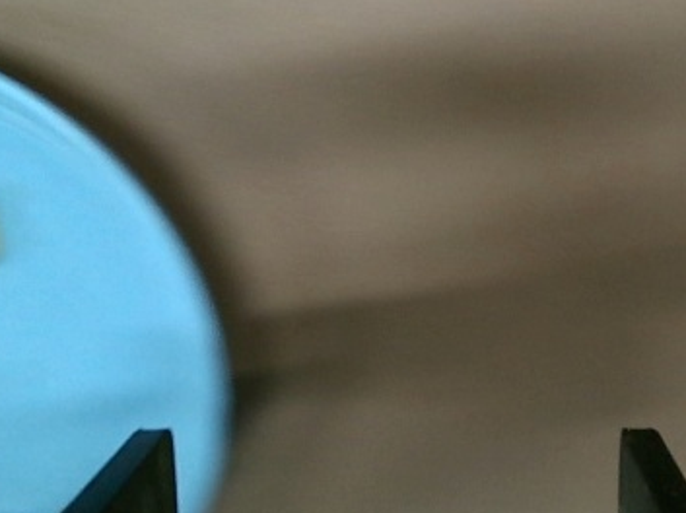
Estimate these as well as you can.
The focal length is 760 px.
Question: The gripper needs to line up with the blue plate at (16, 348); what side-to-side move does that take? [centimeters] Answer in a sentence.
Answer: The off-center distance of the blue plate at (16, 348) from the gripper centerline is 11.8 cm to the left.

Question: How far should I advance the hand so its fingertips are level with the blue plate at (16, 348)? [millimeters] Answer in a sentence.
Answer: Along the tool axis, the blue plate at (16, 348) sits beyond the tool tip by 58 mm.

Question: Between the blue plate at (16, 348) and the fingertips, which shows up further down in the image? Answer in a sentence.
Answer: In the image, the fingertips appear further down.

